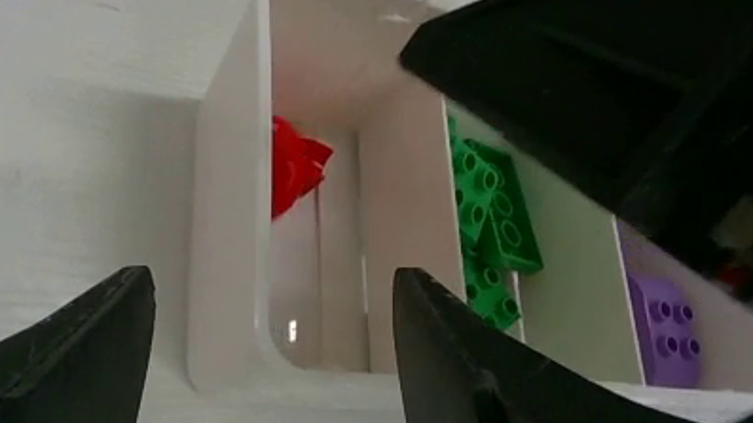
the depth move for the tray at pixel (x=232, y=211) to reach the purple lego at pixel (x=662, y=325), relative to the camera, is farther
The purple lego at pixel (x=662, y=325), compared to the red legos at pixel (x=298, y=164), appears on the right side in the image.
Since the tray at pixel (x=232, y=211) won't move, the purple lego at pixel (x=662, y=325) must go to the left in the image to meet it.
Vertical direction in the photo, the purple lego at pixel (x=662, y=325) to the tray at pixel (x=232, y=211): up.
